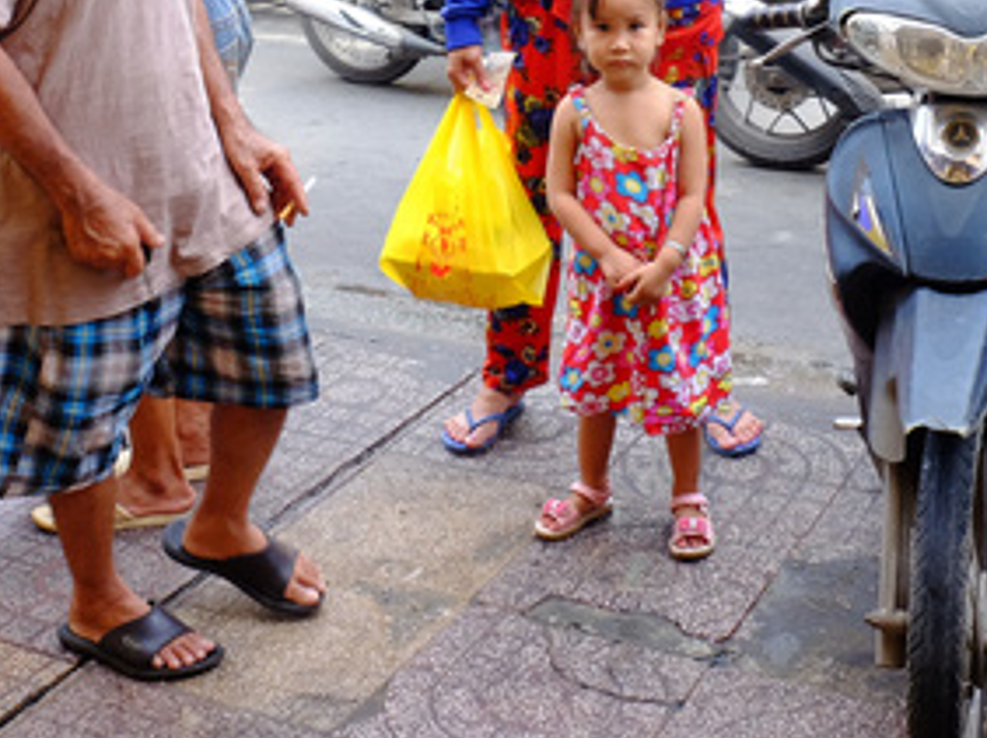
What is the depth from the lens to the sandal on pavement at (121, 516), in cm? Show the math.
Edges: (30, 512), (185, 515)
Real span across the line of sight ≈ 29.9 cm
Span in the image = sqrt((185 - 30)^2 + (515 - 512)^2) = 155 px
Focal length ≈ 1960 px
Distance from the camera = focal length * real span / span in the image = 1960 * 29.9 / 155 = 378.1 cm
